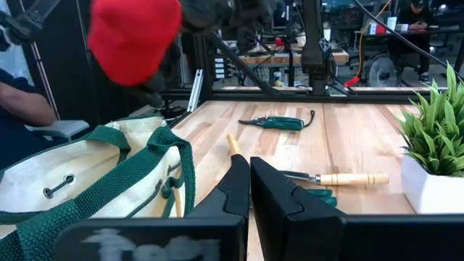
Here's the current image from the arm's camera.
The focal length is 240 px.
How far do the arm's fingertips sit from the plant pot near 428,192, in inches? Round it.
From the end effector fingertips to the plant pot near 428,192 it is 11 in.
